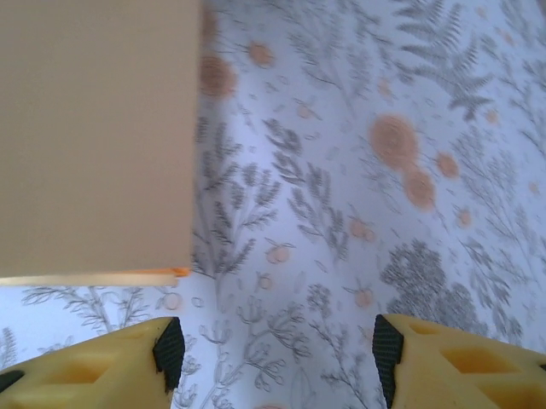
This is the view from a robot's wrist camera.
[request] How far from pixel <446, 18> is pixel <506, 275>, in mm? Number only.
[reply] 236
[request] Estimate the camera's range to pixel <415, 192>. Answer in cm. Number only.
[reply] 25.8
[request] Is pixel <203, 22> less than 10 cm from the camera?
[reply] no
